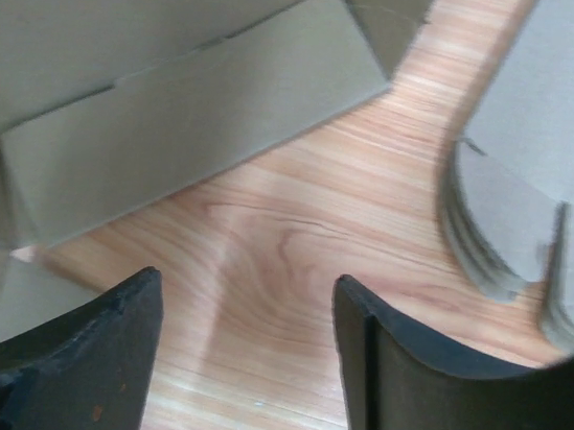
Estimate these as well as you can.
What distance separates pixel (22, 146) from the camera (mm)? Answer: about 212 millimeters
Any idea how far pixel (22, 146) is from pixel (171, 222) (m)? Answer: about 0.083 meters
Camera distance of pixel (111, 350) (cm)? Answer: about 10.0 centimeters
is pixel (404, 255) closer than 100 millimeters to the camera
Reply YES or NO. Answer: NO
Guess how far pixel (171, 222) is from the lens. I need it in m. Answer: about 0.211 meters
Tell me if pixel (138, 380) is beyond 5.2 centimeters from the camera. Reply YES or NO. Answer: YES
